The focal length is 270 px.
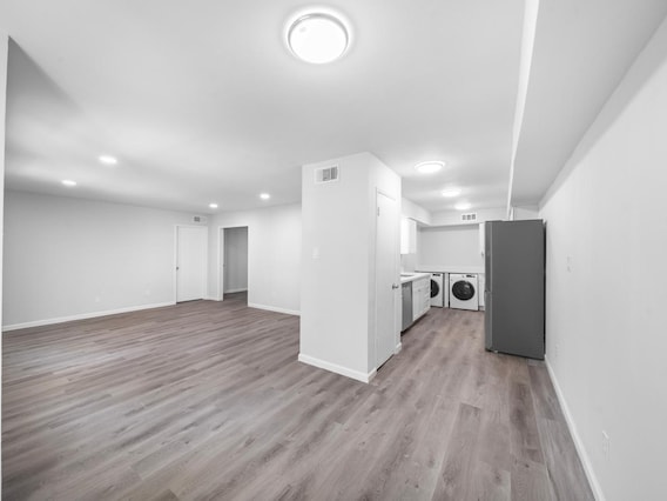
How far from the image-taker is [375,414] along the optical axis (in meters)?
2.33

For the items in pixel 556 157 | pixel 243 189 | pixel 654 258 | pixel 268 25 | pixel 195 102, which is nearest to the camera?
pixel 654 258

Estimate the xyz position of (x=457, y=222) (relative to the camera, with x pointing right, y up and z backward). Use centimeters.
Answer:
(322, 72, -704)

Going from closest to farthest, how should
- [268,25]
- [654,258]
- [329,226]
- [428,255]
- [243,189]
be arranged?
[654,258] < [268,25] < [329,226] < [243,189] < [428,255]

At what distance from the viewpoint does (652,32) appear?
3.36 feet

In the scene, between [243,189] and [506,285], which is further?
[243,189]

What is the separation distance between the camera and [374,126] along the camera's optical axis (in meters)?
2.39

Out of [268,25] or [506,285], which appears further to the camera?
[506,285]

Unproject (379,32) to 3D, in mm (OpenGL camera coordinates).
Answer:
(234, 1098, -1360)

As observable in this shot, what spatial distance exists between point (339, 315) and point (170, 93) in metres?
2.54

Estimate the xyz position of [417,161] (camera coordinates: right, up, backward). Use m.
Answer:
(1.02, 1.07, -3.28)

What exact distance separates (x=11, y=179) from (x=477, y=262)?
9419mm

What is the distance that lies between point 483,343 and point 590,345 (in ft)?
8.52

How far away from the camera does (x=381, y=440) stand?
2007 mm

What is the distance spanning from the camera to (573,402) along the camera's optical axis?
2.12 m

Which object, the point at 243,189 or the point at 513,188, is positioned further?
the point at 243,189

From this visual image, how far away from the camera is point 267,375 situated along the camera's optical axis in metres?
3.03

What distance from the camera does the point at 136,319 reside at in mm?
5514

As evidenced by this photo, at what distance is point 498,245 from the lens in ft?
12.3

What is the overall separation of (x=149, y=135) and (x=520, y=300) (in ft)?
15.6

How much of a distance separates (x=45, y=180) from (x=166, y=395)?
4104mm

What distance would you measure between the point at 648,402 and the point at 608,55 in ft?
4.65

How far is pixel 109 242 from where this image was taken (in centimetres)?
594
